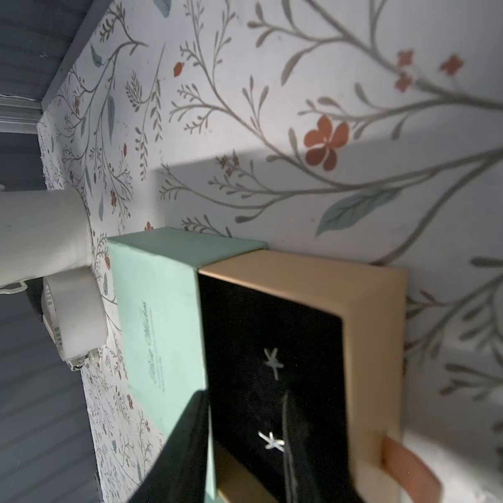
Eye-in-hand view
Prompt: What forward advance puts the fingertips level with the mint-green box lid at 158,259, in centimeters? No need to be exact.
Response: 4

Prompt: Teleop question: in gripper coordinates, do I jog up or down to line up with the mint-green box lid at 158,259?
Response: up

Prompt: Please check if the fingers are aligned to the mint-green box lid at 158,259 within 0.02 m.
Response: no

